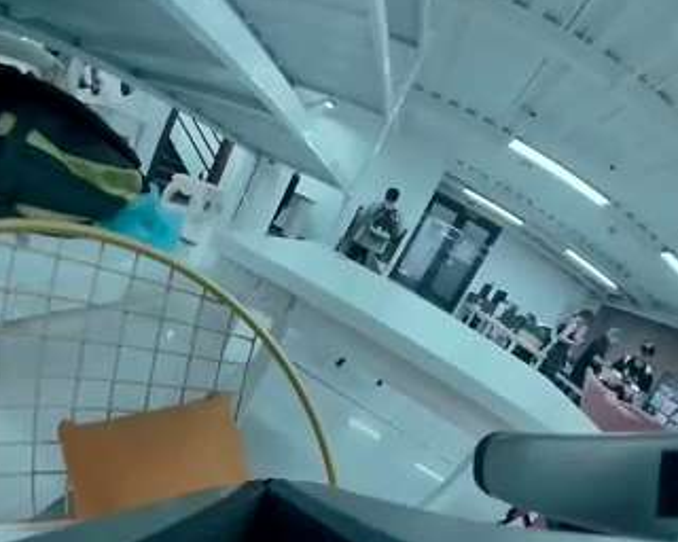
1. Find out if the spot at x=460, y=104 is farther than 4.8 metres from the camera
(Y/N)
N
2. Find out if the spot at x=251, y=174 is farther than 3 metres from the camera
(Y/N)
N
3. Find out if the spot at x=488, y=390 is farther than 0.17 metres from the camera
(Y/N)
Y
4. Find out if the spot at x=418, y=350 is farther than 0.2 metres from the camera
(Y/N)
Y
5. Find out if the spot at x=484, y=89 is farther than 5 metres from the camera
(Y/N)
N
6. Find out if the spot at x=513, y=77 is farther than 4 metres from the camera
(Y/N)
N
